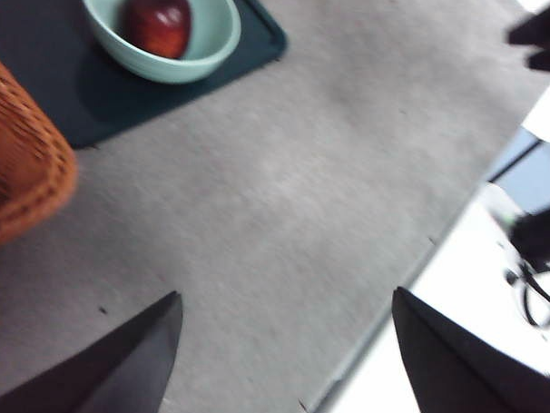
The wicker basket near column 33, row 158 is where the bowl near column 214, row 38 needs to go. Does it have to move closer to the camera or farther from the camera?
closer
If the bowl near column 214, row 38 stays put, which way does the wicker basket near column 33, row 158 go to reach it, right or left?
right
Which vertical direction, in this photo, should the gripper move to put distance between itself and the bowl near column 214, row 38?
down
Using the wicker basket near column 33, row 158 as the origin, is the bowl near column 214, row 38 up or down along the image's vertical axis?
up
